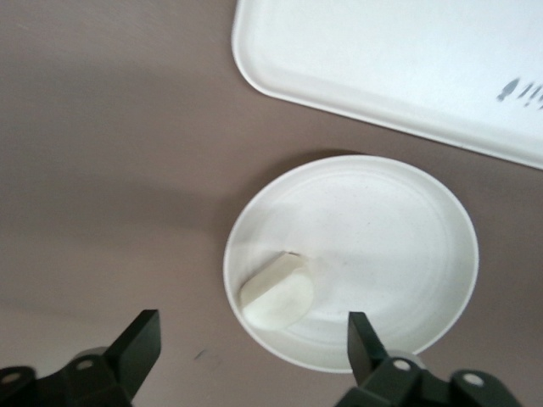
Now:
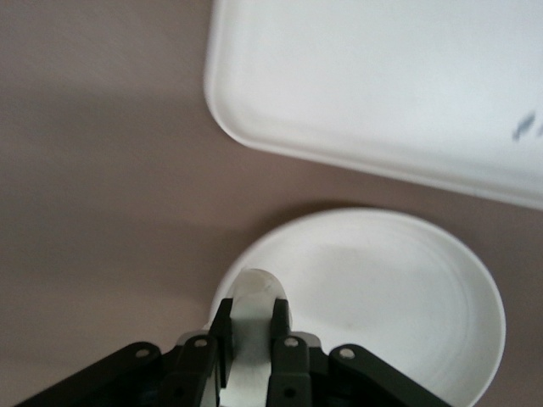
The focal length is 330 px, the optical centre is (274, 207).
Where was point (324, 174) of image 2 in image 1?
[331, 124]
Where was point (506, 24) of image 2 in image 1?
out of view
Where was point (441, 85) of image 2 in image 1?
[440, 46]
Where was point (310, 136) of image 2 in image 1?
[322, 88]
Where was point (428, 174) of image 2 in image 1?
[423, 127]
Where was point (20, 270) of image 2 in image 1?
[47, 205]
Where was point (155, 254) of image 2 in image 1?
[174, 194]
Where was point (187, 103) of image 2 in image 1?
[211, 52]
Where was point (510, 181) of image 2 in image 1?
[492, 137]
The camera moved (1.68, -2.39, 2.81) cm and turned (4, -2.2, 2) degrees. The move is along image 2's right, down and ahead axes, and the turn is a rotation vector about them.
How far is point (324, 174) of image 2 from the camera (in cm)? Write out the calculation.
Match in image 1: (331, 124)
Lens distortion: small
Corrected for the turn = (331, 124) rotated by (-4, 2.2, -2) degrees = (341, 145)
Parallax in y = 145 − 174 = -29 px
Pixels from centre = 145 − 207 = -62 px
Depth = (focal length × move down − pixels from centre × move ahead) ÷ parallax = (330 × (-2.39) − (-62) × 2.81) ÷ (-29) = (-788.7 − (-174.22)) ÷ (-29) = -614.48 ÷ (-29) = 21.2 cm
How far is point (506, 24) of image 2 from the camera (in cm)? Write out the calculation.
Match in image 1: out of view, so can't triangulate
Estimated depth ≈ 18.2 cm
